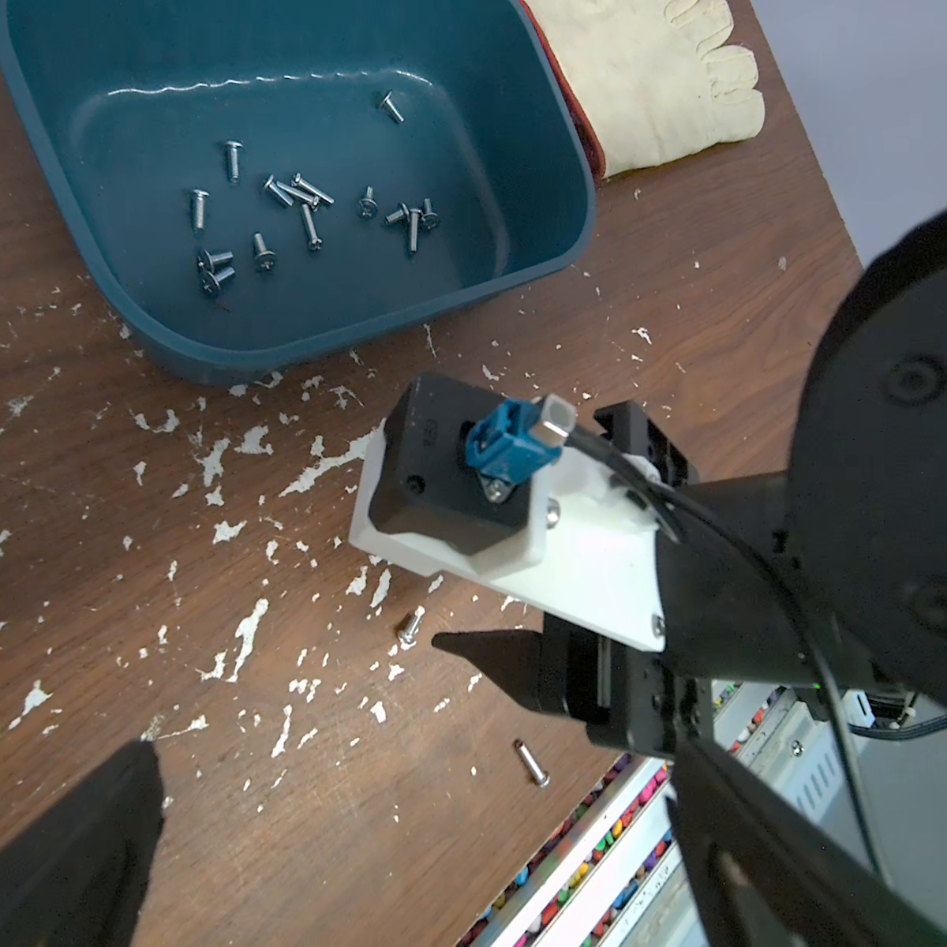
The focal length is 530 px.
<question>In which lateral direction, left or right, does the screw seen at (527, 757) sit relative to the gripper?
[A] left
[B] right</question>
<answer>B</answer>
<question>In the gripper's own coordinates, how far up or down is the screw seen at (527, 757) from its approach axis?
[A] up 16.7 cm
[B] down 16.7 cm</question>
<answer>B</answer>
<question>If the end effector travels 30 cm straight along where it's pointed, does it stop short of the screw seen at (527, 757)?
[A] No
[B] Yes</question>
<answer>A</answer>
